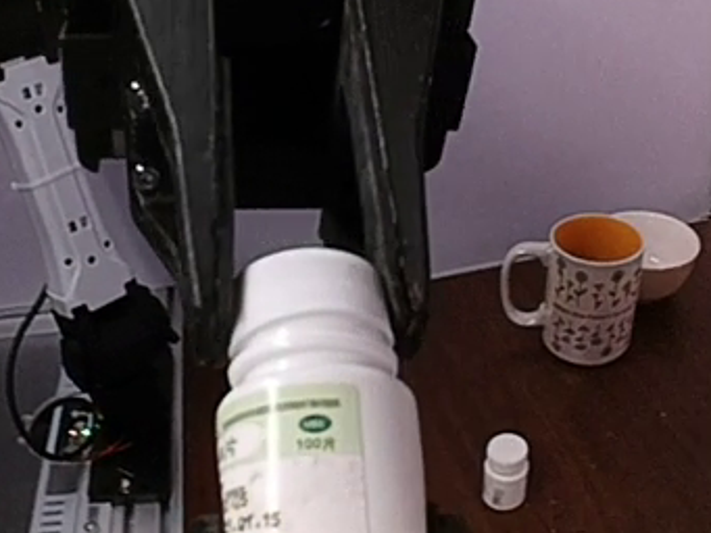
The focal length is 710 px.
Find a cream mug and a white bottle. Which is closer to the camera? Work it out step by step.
Cream mug: pixel (614, 257), depth ≈ 61.4 cm
White bottle: pixel (317, 417), depth ≈ 8.6 cm
Comparison: 8.6 < 61.4
Answer: white bottle
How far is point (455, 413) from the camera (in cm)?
58.2
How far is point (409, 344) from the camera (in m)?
0.111
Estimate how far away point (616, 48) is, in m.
0.769
